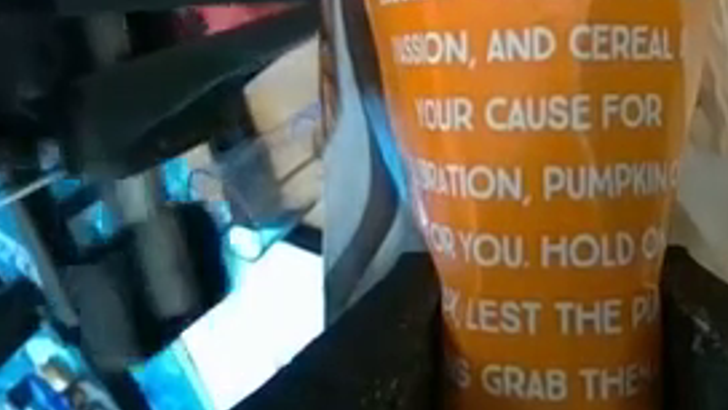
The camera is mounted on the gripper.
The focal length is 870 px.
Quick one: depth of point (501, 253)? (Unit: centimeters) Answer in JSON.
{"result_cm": 8.6}
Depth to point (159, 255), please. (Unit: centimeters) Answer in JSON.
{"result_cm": 25.8}
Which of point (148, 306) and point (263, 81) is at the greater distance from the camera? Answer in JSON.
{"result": "point (263, 81)"}
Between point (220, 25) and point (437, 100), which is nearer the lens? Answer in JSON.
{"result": "point (437, 100)"}
